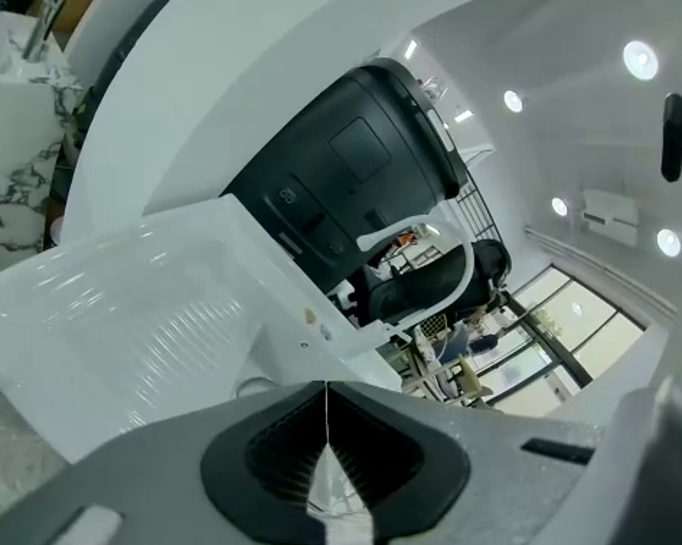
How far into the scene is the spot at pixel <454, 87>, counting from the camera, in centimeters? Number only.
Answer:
413.8
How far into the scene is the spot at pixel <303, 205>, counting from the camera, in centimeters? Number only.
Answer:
66.5
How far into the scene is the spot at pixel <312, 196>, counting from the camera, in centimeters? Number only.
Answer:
65.4
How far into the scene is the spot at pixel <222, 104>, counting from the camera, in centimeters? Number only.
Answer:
22.0
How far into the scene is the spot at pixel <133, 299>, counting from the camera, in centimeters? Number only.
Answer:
19.3
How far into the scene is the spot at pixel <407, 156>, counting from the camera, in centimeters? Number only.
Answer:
61.7
